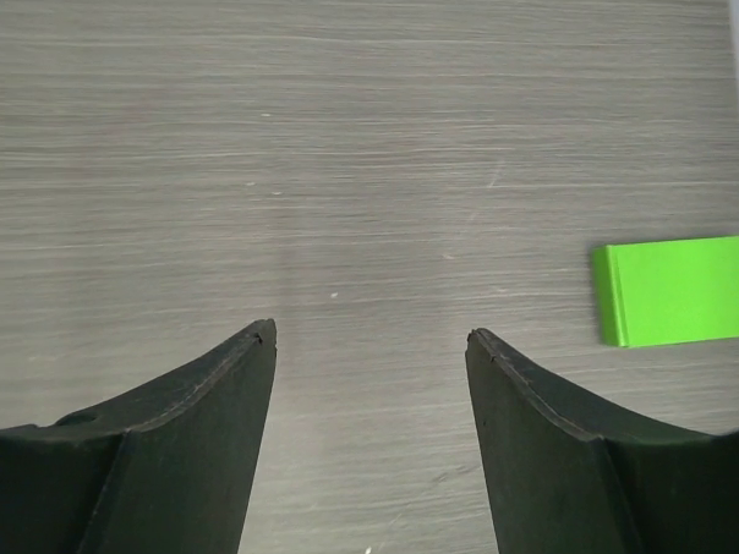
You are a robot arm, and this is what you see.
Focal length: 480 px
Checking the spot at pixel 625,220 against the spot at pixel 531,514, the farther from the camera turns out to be the spot at pixel 625,220.
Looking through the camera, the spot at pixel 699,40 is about 427 millimetres away.
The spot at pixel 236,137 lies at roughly 377 millimetres from the camera.
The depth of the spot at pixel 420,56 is 399 millimetres.
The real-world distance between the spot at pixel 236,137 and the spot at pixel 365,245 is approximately 131 millimetres.
